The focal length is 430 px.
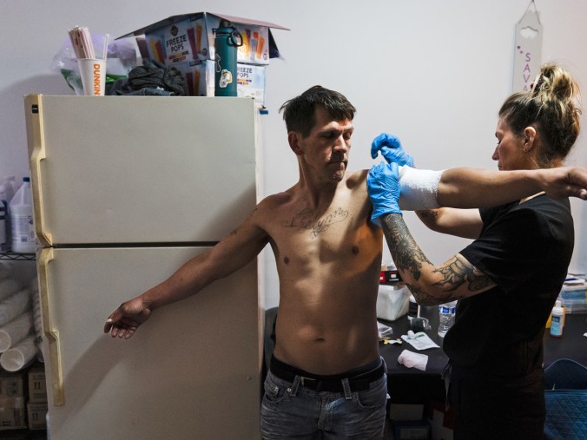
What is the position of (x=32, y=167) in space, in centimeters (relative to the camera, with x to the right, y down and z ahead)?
(-89, -18, 150)

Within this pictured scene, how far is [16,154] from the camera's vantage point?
2.27 m

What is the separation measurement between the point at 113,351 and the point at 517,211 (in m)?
1.48

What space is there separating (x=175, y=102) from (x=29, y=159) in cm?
53

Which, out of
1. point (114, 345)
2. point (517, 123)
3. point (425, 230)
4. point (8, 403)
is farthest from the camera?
point (425, 230)

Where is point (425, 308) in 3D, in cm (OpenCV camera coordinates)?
(76, 51, 246)

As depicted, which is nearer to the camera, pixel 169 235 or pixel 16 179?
pixel 169 235

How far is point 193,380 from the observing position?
1.65 metres

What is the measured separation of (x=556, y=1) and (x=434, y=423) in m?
2.43

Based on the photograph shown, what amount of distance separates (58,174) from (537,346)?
5.66 ft

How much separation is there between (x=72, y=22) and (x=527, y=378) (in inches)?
99.5

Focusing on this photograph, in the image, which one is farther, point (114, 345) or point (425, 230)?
point (425, 230)

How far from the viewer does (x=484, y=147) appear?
2.49 meters

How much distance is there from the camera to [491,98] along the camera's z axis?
8.04 feet

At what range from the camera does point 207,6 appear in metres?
2.24

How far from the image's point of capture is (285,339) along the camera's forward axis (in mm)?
1557

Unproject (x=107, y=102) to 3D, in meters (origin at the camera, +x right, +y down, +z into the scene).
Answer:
(-0.64, -0.40, 1.51)

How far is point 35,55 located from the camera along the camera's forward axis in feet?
7.24

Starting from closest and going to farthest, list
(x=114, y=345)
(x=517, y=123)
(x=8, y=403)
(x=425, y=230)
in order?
(x=517, y=123) < (x=114, y=345) < (x=8, y=403) < (x=425, y=230)

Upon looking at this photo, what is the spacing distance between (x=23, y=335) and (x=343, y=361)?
1547 millimetres

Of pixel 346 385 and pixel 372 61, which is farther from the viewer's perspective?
pixel 372 61

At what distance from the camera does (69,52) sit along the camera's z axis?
1.92 meters

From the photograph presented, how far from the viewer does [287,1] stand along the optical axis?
2.27 metres
